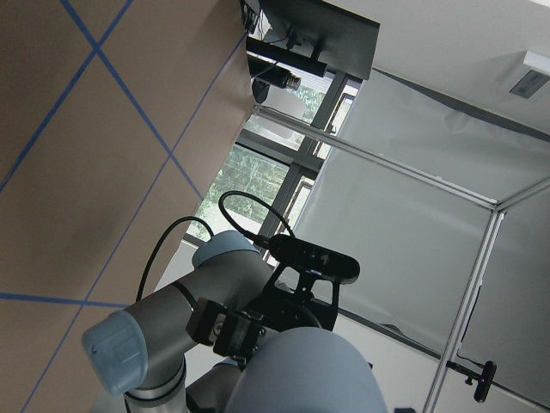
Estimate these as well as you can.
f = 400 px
What's the distance to the surface at (180, 41) from the camera position?
1: 3.7 feet
2: 5.2 feet
3: 2.7 feet
3
What is the distance between the camera and the surface at (524, 146)?
1: 6.0 feet
2: 14.0 feet
3: 9.1 feet
4: 3.9 feet
3
Camera-wise, the surface at (522, 134) or the surface at (232, 263), which is closer?
1: the surface at (522, 134)
2: the surface at (232, 263)
2
The surface at (524, 146) to the surface at (452, 114), how far?
1: 1.8 feet
2: 0.9 feet
3: 3.4 feet
4: 0.5 feet
1
dist the surface at (232, 263) to the surface at (522, 134)?
1: 20.7 feet
2: 9.8 feet
3: 4.7 feet
2
Where along the depth axis is the surface at (345, 187), counting from the camera?
1: 31.5 feet
2: 9.0 feet
3: 16.8 feet
2
From the viewpoint of this shot, is the surface at (452, 114) under 20 feet away?
1: Yes
2: No
1
